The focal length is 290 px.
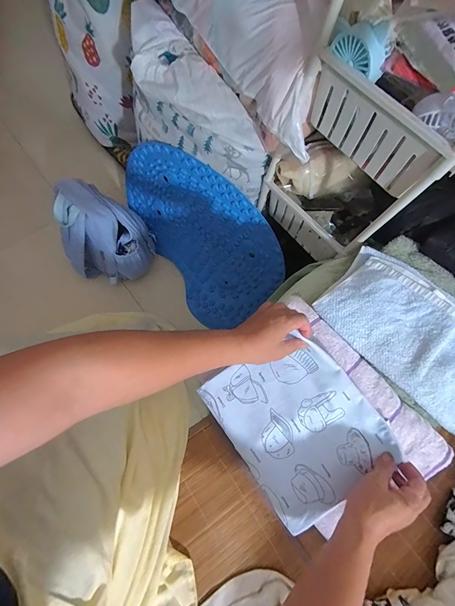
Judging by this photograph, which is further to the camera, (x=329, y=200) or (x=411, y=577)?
(x=329, y=200)

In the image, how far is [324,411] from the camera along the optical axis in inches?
17.69

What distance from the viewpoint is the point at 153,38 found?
25.68 inches

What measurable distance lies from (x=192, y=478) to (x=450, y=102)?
2.113 ft

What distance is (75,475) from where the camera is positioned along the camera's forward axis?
37.5cm

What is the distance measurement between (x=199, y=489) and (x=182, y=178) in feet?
2.356

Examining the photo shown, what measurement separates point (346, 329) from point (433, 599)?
15.57 inches

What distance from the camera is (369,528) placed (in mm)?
353

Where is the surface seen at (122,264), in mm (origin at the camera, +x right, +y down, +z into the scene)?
(-333, -121, 934)

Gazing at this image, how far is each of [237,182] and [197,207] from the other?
0.182 metres

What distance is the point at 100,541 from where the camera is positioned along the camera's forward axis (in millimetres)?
366

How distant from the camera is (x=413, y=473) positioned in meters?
0.397

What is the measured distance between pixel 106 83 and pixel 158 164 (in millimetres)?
424

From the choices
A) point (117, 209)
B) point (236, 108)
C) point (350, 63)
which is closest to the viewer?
point (350, 63)

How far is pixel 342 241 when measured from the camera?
65.0cm

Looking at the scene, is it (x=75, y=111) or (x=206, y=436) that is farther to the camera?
(x=75, y=111)

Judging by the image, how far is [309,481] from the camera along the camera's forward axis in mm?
437

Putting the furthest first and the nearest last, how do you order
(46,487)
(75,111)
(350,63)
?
(75,111) → (350,63) → (46,487)

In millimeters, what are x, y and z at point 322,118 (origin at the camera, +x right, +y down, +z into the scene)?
(163, -317, 506)

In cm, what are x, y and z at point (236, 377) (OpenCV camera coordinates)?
(1.5, 11.9, 47.2)

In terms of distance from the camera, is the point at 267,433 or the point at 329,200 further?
the point at 329,200

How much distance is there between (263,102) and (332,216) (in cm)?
25.9

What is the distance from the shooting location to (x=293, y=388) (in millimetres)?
464
